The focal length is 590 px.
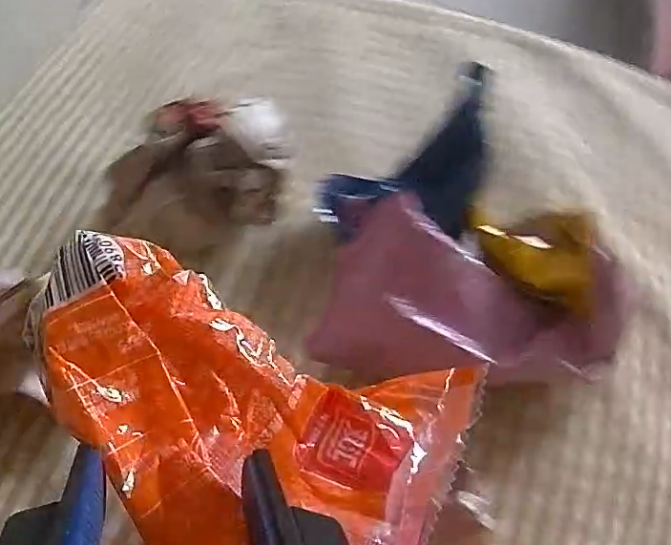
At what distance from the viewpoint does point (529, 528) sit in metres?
0.20

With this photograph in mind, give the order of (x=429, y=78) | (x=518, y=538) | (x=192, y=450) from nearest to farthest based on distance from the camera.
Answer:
(x=192, y=450)
(x=518, y=538)
(x=429, y=78)

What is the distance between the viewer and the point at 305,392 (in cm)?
14.0

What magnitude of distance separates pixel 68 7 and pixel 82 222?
0.59 m

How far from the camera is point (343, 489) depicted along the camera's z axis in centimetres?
13.1

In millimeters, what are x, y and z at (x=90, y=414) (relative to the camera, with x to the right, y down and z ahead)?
(-54, 32, 121)

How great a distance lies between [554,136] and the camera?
324 millimetres

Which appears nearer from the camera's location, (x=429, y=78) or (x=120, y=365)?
(x=120, y=365)

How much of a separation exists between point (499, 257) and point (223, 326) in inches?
5.13

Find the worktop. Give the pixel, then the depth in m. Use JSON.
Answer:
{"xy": [647, 349], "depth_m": 0.251}

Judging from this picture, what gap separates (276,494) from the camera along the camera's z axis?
0.323ft

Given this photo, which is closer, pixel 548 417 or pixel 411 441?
pixel 411 441

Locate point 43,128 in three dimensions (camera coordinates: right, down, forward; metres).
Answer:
(-0.168, -0.090, 0.311)

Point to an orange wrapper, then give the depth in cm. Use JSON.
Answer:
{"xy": [199, 387], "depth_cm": 13.2}

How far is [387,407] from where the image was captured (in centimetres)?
14.5

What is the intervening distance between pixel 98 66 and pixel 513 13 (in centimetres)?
117.4

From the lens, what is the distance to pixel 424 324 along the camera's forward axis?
214mm

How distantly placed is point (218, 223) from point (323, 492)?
156 mm

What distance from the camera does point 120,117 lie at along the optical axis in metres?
0.32
